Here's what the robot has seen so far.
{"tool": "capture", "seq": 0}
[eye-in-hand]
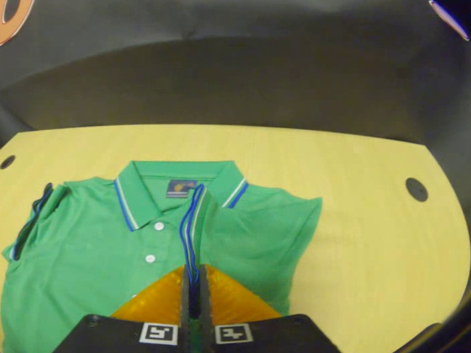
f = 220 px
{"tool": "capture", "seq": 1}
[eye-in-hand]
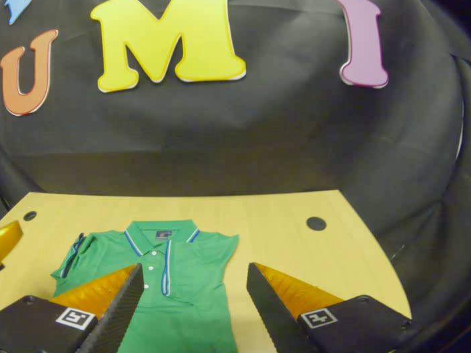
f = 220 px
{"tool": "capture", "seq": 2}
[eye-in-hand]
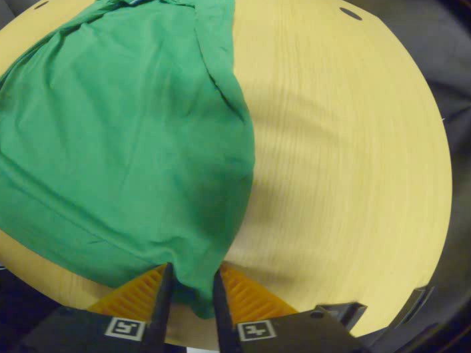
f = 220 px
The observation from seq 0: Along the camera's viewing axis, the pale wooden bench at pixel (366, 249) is 209mm out.
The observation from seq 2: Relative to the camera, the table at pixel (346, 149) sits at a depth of 175mm.
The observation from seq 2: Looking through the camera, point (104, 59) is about 153mm away.
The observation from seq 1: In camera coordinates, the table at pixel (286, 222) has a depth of 522mm.
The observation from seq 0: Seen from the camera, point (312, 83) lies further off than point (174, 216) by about 63mm.
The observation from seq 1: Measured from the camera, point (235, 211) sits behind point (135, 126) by 112mm.
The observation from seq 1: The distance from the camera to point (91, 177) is 529mm.
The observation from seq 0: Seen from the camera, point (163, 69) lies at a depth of 272mm.
